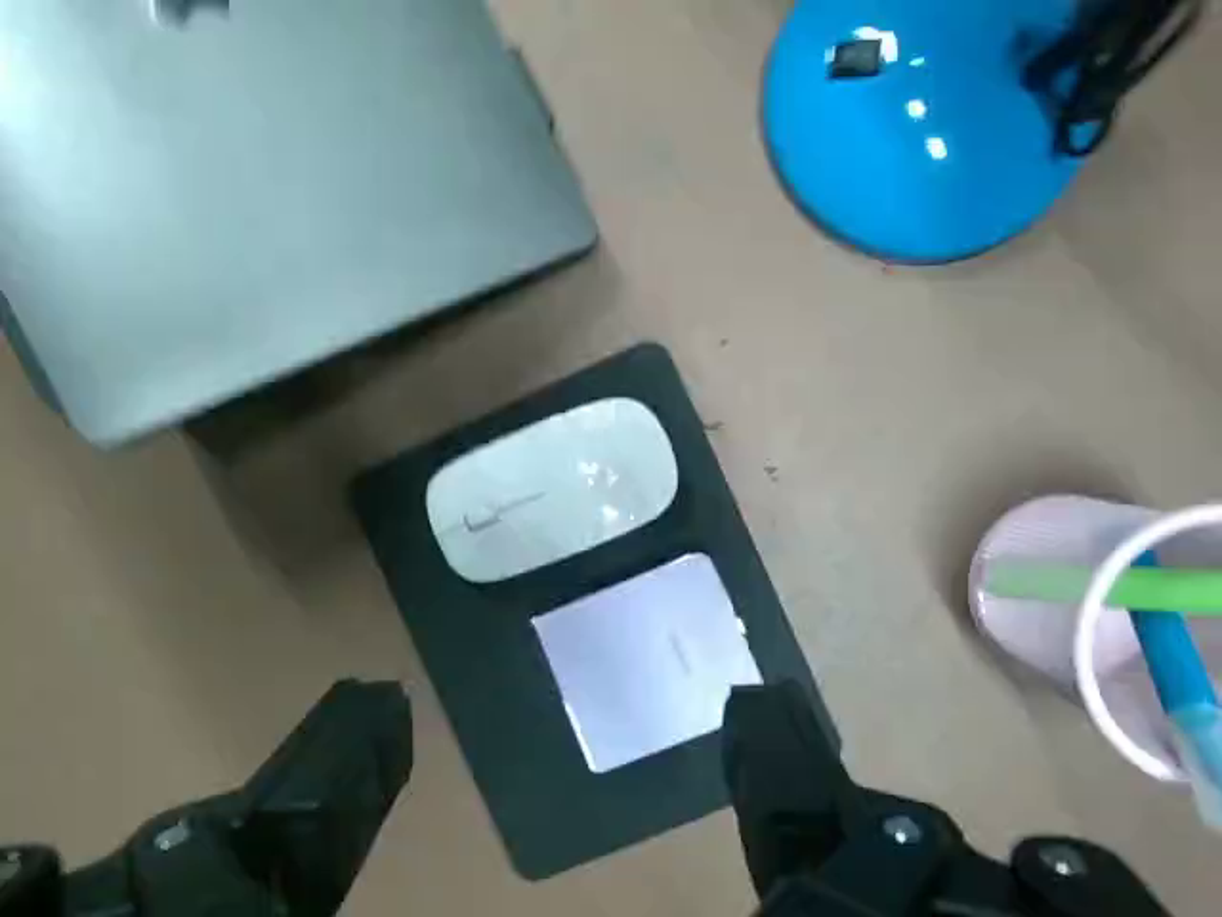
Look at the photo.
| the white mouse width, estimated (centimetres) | 6 |
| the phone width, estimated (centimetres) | 9 |
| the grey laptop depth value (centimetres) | 28 |
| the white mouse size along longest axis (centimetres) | 11 |
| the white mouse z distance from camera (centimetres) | 31 |
